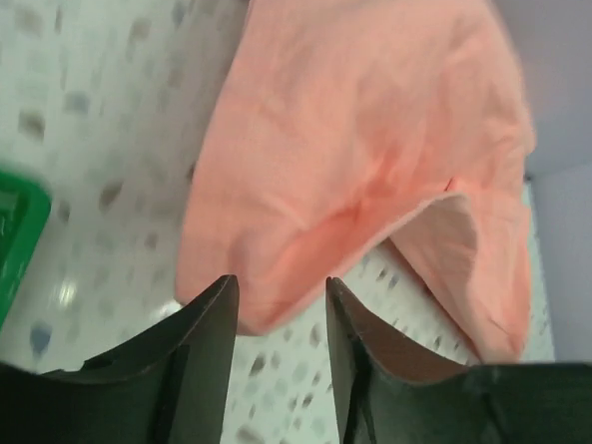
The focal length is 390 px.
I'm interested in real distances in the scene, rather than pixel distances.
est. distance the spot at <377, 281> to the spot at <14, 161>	39.8cm
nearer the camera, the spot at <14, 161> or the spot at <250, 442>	the spot at <14, 161>
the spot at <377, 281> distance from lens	49.7cm
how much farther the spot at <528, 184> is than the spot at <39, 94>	56.7cm
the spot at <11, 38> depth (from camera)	32.9cm
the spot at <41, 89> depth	33.2cm
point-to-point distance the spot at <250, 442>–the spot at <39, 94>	35.6cm
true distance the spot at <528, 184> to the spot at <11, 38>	97.2cm
